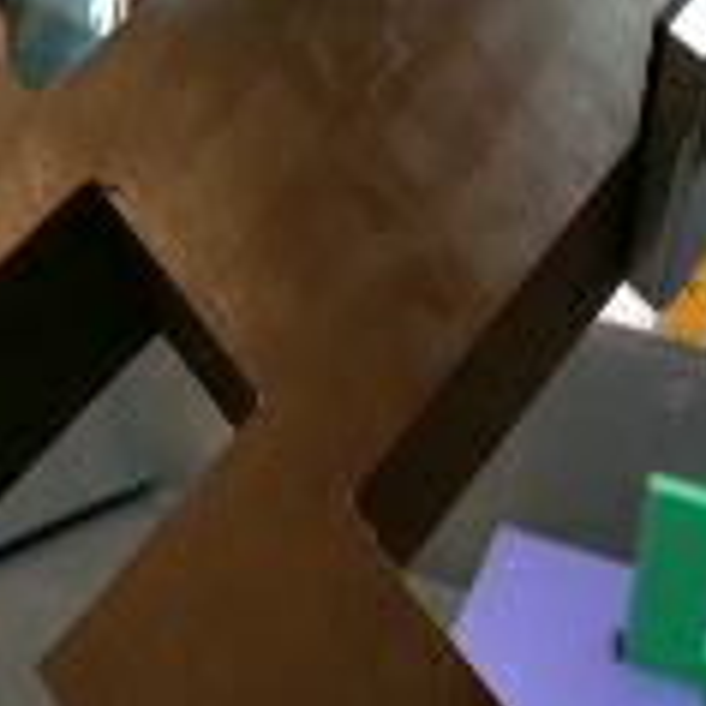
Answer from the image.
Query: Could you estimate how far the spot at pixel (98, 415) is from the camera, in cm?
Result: The depth is 61.0 centimeters.
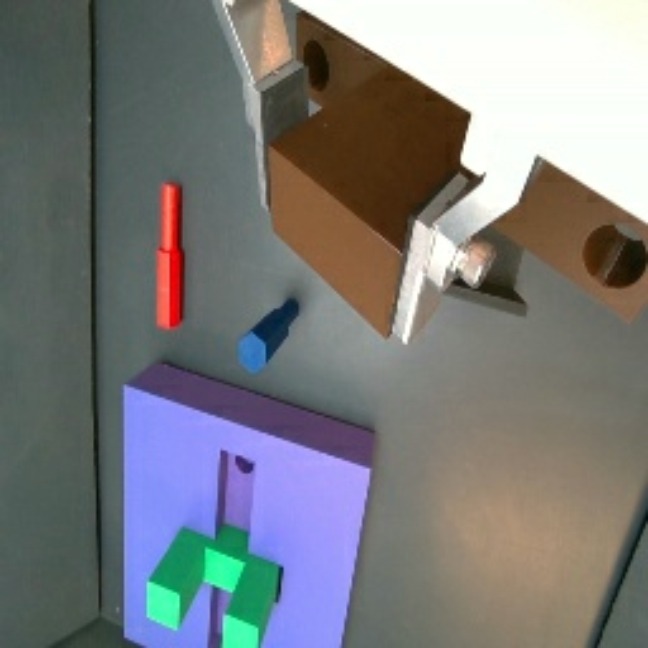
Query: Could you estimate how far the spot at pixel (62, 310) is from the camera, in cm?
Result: The depth is 39.2 centimeters.
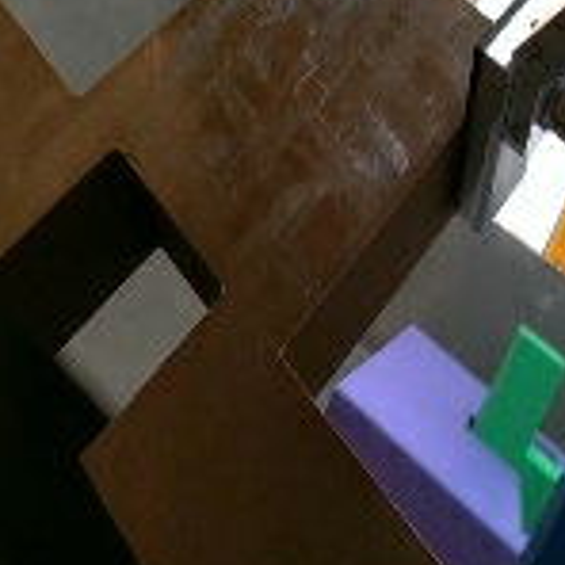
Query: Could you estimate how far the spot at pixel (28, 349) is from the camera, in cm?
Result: The depth is 18.4 centimeters.
